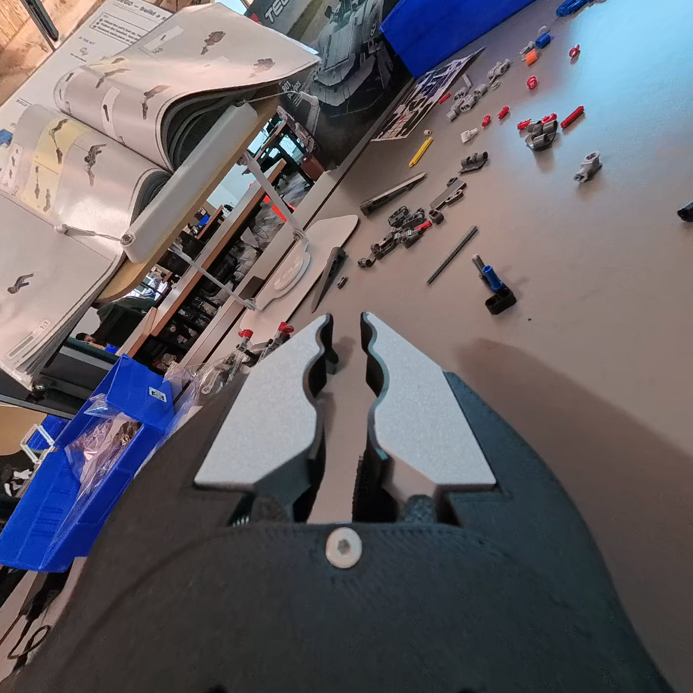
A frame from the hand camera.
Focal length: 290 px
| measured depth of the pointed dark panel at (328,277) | 344 mm |
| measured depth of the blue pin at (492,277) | 165 mm |
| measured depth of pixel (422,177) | 323 mm |
